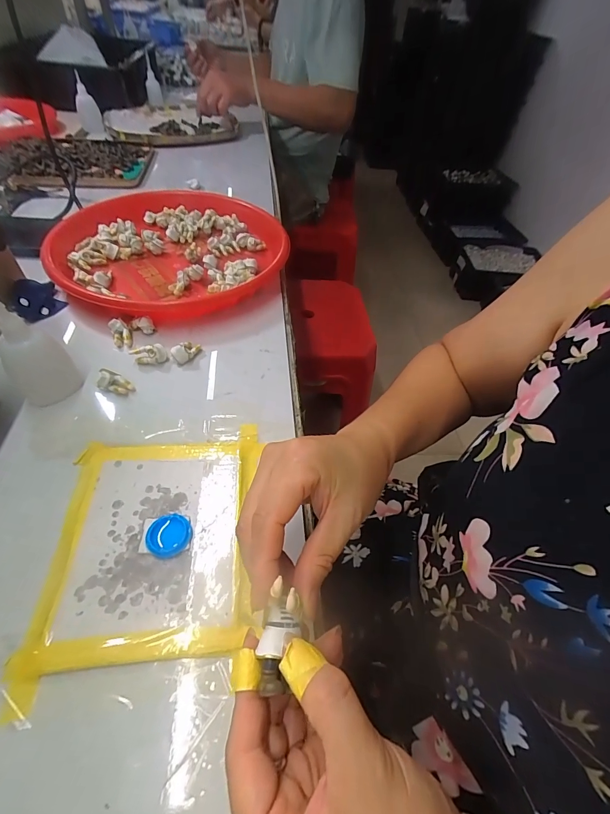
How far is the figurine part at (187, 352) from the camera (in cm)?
36.0
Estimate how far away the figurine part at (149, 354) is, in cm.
35.1
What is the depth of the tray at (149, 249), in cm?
45.6
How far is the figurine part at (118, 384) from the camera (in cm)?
32.6
